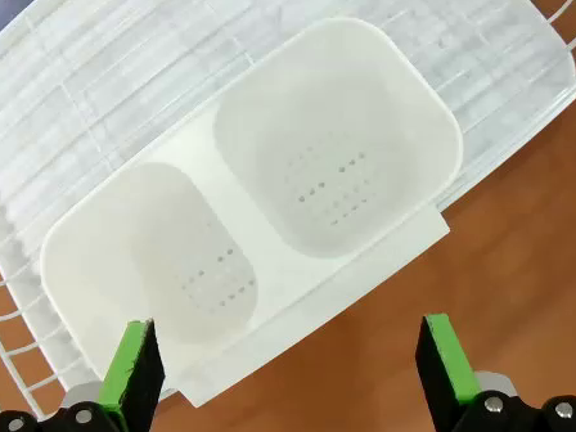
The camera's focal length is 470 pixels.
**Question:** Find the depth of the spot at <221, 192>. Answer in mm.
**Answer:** Around 155 mm.

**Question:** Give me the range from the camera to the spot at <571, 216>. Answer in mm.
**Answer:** That's 276 mm.

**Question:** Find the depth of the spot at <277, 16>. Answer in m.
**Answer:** About 0.306 m from the camera.

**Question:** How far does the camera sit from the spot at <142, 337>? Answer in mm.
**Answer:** Around 128 mm.

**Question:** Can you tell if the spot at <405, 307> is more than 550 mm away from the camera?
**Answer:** No.

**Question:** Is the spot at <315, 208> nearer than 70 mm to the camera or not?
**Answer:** No.

